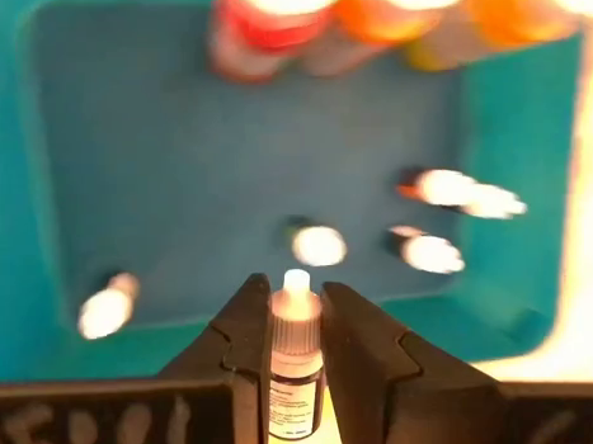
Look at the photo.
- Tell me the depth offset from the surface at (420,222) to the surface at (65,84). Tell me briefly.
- Roughly -6.4 cm.
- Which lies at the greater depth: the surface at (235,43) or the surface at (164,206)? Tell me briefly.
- The surface at (164,206) is farther.
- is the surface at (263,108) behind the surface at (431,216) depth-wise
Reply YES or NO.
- NO
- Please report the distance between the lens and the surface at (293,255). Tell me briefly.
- Somewhere near 23.6 cm.
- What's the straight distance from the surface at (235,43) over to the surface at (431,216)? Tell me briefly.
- Somewhere around 15.8 cm.
